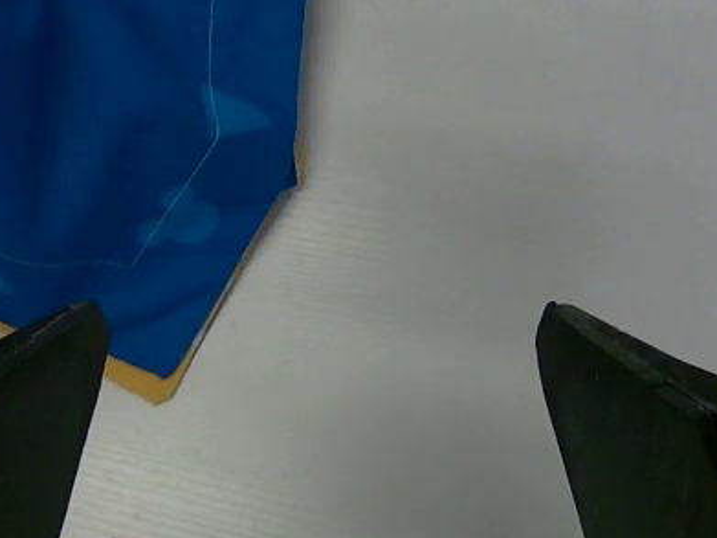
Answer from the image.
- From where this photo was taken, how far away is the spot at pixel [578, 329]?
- 12.8 cm
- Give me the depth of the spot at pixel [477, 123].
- 35.9 cm
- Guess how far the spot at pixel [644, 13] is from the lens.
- 36.5 cm
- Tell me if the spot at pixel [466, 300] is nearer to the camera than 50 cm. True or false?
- true
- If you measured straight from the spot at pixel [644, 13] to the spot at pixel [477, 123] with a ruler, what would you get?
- 10.4 cm
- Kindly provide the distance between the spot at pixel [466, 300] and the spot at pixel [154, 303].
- 15.0 cm
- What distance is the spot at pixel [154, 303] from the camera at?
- 34.5 cm
